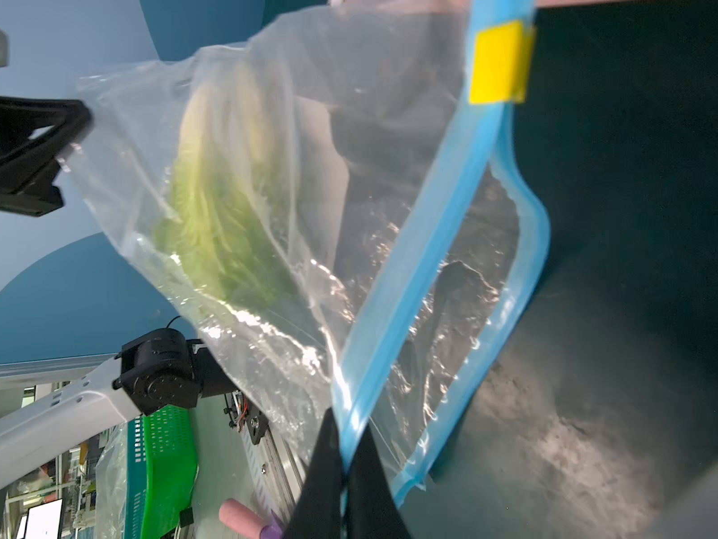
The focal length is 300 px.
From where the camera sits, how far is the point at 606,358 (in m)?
0.133

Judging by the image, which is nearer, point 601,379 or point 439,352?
point 601,379

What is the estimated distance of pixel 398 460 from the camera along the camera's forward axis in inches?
8.30

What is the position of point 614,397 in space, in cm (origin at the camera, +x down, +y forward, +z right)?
(4.7, 13.1, 10.0)

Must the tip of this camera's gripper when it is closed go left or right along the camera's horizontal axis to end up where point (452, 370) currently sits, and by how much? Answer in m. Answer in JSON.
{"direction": "right", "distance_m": 0.062}

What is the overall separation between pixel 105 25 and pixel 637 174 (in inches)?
26.15

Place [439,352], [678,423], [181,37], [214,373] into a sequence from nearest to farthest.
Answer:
[678,423] < [439,352] < [214,373] < [181,37]

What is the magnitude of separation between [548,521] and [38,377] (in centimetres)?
83.7

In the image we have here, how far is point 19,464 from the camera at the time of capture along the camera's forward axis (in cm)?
27.4

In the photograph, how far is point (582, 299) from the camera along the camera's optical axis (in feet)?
0.457

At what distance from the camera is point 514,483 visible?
16.0 centimetres

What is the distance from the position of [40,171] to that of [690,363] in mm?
373

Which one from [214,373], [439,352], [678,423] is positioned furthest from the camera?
[214,373]

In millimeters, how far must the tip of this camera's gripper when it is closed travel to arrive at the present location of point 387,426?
136

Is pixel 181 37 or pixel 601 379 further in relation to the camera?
pixel 181 37

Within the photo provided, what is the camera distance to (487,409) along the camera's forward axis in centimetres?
17.0

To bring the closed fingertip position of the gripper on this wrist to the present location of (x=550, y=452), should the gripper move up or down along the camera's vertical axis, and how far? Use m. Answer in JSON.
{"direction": "down", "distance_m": 0.030}

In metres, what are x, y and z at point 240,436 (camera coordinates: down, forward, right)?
(0.234, 0.452, -0.181)

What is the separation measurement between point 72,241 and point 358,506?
714 mm

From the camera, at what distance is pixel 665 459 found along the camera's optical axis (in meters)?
0.121

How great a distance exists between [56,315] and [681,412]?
0.847 metres

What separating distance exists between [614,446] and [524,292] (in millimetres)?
63

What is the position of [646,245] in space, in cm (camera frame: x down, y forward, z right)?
(-0.9, 12.4, 10.8)

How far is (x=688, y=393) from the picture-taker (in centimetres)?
11.7

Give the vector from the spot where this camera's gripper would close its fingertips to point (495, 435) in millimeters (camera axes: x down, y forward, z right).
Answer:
(33, 69, 77)

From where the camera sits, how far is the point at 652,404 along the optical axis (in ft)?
0.404

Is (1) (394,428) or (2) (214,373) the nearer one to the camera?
(1) (394,428)
